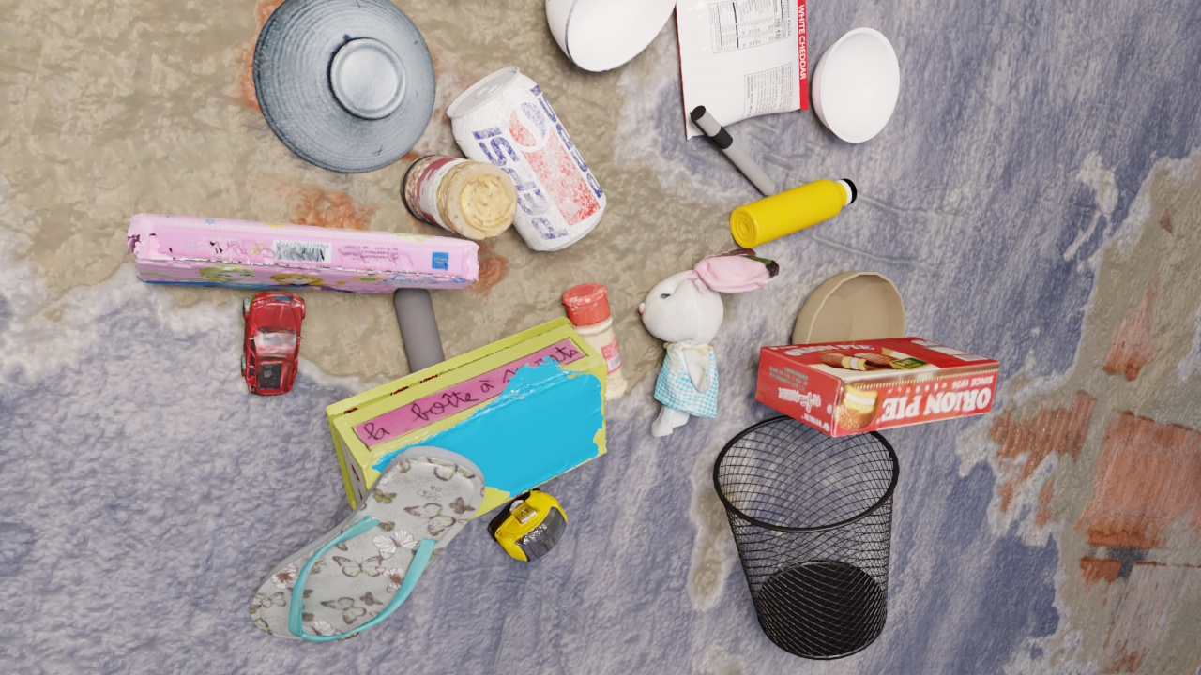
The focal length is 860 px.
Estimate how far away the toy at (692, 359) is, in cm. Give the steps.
Opposite edges: (738, 249), (655, 436)
True span ≈ 19.8 cm
Span in pixels = √((738 − 655)² + (436 − 249)²) = 205 px
Distance = focal length × true span / span in pixels = 860 × 19.8 / 205 = 83.1 cm
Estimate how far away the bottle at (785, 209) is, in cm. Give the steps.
Opposite edges: (731, 233), (856, 187)
True span ≈ 13.7 cm
Span in pixels = √((856 − 731)² + (233 − 187)²) = 133 px
Distance = focal length × true span / span in pixels = 860 × 13.7 / 133 = 88.6 cm
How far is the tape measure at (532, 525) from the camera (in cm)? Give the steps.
Opposite edges: (504, 550), (556, 499)
True span ≈ 6.7 cm
Span in pixels = √((556 − 504)² + (550 − 499)²) = 73 px
Distance = focal length × true span / span in pixels = 860 × 6.7 / 73 = 78.9 cm
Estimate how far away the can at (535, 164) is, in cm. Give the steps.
Opposite edges: (475, 82), (581, 239)
True span ≈ 15.3 cm
Span in pixels = √((581 − 475)² + (239 − 82)²) = 189 px
Distance = focal length × true span / span in pixels = 860 × 15.3 / 189 = 69.6 cm
